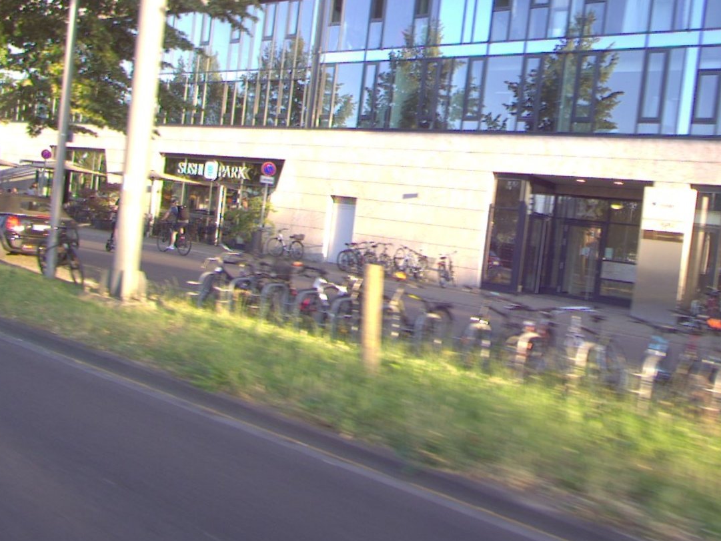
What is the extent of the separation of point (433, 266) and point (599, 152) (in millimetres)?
6563

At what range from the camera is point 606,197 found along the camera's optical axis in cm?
2022

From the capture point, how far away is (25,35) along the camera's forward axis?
544 inches

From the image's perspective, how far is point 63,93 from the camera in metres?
11.7

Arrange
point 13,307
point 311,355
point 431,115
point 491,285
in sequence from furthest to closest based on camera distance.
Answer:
point 431,115 > point 491,285 > point 13,307 > point 311,355

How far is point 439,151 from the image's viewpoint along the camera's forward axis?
21.8 meters

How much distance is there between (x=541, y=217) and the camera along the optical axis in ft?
67.4

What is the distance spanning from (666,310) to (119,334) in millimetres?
13350

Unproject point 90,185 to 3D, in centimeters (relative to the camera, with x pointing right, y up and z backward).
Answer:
(-1335, 416, -3558)

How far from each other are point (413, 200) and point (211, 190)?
35.4 feet

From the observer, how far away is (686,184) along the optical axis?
54.2 ft

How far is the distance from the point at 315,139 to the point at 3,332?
1831 centimetres

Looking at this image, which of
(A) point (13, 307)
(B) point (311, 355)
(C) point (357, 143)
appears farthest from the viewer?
(C) point (357, 143)

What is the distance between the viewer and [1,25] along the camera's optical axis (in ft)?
46.4

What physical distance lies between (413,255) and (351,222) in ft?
10.8

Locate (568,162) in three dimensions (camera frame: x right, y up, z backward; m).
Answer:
(6.15, 3.09, -18.74)

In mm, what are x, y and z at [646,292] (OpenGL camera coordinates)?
(7524, -563, -16458)

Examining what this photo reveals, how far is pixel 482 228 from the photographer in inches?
811

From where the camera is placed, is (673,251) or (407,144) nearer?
(673,251)

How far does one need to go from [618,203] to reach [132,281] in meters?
15.5

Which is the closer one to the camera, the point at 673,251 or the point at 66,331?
the point at 66,331

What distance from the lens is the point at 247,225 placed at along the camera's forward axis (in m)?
25.5

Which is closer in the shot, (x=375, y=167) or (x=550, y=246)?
(x=550, y=246)
